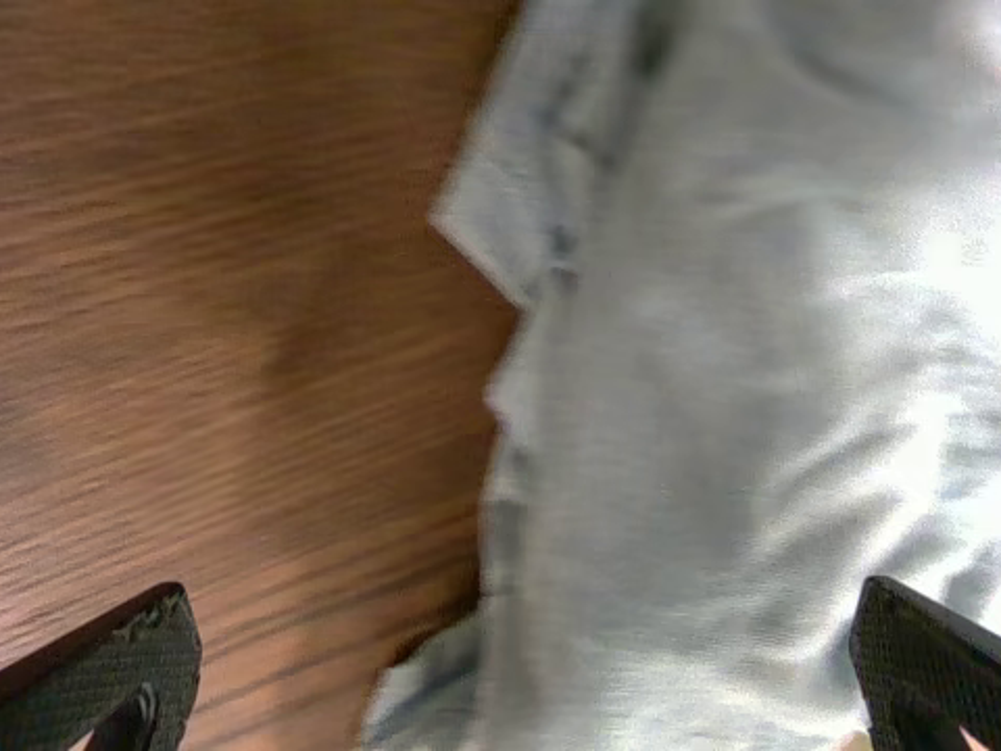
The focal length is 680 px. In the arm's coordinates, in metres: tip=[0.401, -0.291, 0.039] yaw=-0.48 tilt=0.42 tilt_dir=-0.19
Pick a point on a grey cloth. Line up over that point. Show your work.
Grey cloth: at (816, 209)
Where the gripper would land: (431, 469)
Gap right in the picture: about 0.079 m
Gap up in the picture: about 0.050 m
Picture right, in the arm's axes = (cos(yaw), sin(yaw)) = (cos(-0.48), sin(-0.48)) = (0.887, -0.462)
Picture up, in the arm's axes = (-sin(yaw), cos(yaw)) = (0.462, 0.887)
Move = gap right * picture right + gap up * picture up = 0.079 * (0.887, -0.462) + 0.050 * (0.462, 0.887) = (0.093, 0.008) m
Target = tip + move = (0.401, -0.291) + (0.093, 0.008) = (0.494, -0.283) m
Distance to move = sqrt(0.093^2 + 0.008^2) = 0.093 m
Lined up already (within 0.02 m)? 0.093 >= 0.02, so no
